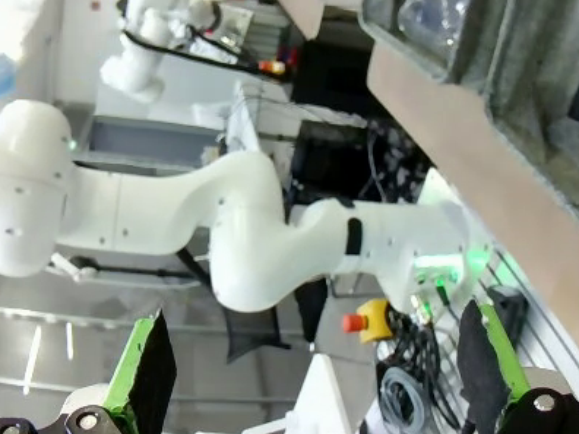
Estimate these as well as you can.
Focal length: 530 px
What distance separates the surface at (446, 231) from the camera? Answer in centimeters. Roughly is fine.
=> Roughly 82 centimeters from the viewpoint.
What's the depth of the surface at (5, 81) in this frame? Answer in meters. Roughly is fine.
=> The surface at (5, 81) sits about 0.26 meters away.
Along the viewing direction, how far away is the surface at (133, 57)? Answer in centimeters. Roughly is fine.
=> Around 142 centimeters.
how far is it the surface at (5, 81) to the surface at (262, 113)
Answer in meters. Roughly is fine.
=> About 2.47 meters apart.
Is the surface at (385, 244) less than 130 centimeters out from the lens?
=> yes
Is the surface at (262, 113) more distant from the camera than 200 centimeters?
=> yes
